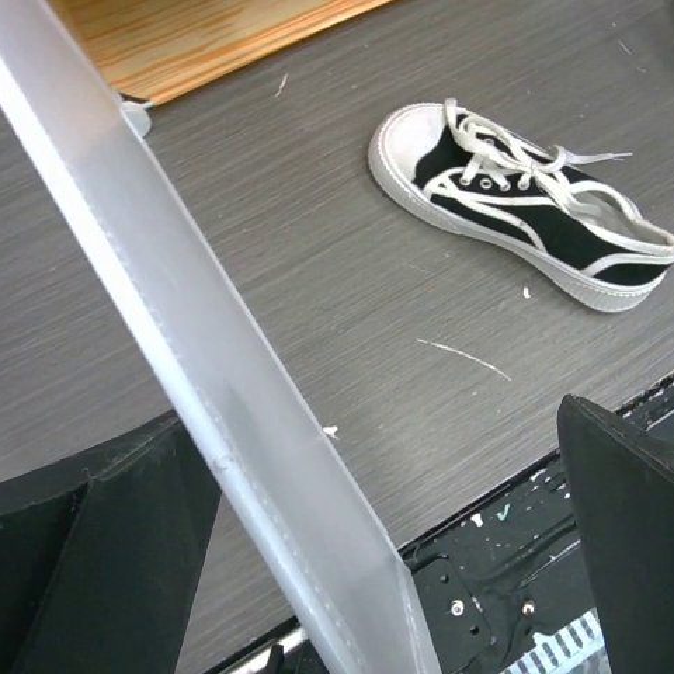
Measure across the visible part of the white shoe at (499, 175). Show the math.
Real size ≈ 23.1 cm
Edge pixels: (388, 118), (670, 264)
Apparent size = √((670 − 388)² + (264 − 118)²) = 318 px
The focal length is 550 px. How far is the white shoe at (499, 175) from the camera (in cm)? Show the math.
Depth = focal length × real size / apparent size = 550 × 23.1 / 318 = 40.0 cm
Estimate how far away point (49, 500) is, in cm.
7.3
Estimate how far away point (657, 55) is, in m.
0.498
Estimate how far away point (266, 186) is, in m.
0.443
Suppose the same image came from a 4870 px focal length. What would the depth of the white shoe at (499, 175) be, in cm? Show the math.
Depth = focal length × real size / apparent size = 4870 × 23.1 / 318 = 353.8 cm
